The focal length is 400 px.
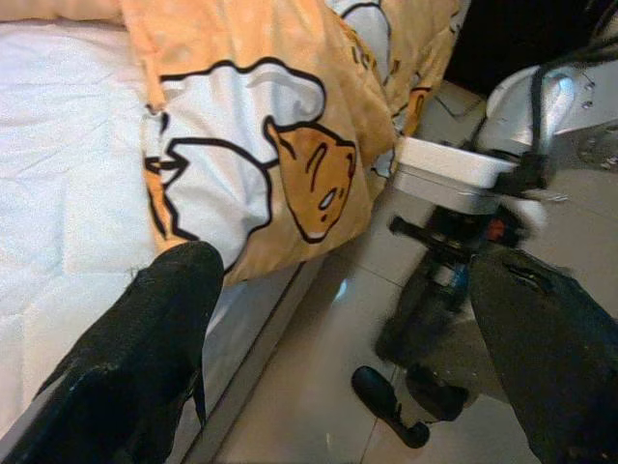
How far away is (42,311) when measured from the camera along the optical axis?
0.25 meters

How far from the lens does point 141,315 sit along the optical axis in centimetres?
6.6

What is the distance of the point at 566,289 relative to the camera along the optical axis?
2.90 inches

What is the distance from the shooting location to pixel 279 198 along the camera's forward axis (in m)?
0.34

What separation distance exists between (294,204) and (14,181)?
21.7cm

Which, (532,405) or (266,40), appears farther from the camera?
(266,40)

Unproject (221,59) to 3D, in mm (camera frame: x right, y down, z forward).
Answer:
(-75, -150, 325)

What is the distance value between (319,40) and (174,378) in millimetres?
343

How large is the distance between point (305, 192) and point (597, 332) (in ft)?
1.06

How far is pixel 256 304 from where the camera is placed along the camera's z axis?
45.5cm

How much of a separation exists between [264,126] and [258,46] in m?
0.07

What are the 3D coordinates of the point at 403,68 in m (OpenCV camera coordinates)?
(0.133, -0.245, 0.558)

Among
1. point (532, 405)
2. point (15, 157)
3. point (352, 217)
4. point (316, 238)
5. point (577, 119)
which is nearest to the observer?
point (532, 405)

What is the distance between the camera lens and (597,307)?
0.07m

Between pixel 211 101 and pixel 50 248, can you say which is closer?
pixel 50 248

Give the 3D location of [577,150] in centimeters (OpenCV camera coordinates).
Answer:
(18.0, -6.0, 26.0)

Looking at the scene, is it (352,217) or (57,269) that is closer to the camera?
(57,269)

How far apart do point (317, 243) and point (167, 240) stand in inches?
6.74

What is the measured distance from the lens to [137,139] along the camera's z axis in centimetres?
32.5

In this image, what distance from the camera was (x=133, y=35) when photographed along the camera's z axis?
34.3 centimetres

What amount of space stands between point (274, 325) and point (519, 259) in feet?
1.91

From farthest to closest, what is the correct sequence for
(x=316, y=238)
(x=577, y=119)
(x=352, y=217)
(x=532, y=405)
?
(x=352, y=217) → (x=316, y=238) → (x=577, y=119) → (x=532, y=405)

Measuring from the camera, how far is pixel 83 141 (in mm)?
315
